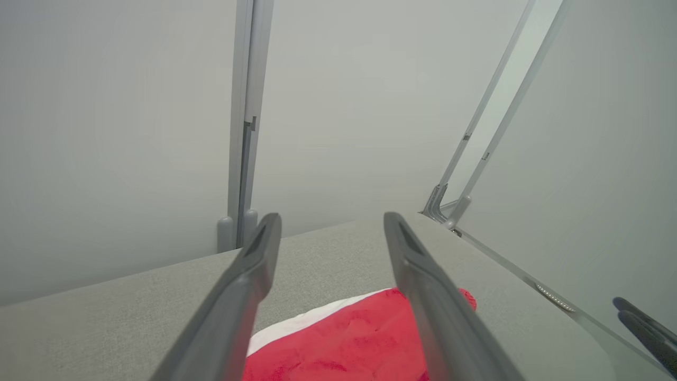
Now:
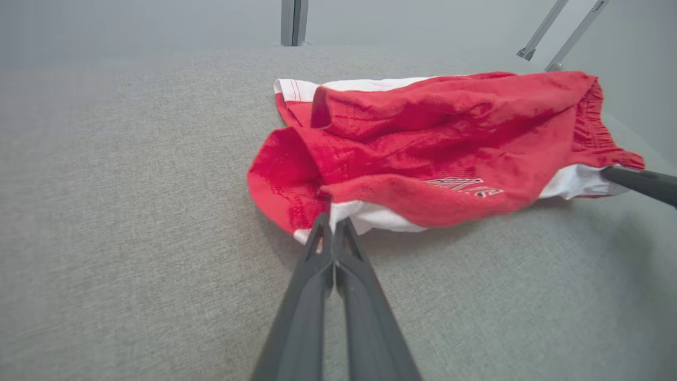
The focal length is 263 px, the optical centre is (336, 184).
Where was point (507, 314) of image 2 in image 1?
out of view
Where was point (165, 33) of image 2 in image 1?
[108, 228]
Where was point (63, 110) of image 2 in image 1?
out of view
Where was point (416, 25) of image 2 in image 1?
[349, 184]
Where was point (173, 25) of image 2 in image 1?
[118, 221]
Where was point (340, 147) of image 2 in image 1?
out of view
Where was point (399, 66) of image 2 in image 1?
[326, 273]
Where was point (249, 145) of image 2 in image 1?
out of view
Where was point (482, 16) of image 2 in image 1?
[402, 169]
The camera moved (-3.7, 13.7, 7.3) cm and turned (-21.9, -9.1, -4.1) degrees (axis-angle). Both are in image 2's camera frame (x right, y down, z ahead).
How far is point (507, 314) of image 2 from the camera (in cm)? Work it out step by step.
In image 1: out of view, so can't triangulate
Depth by eye ≈ 16.1 cm
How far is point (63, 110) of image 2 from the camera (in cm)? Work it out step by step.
In image 1: out of view, so can't triangulate
Depth by eye ≈ 18.9 cm
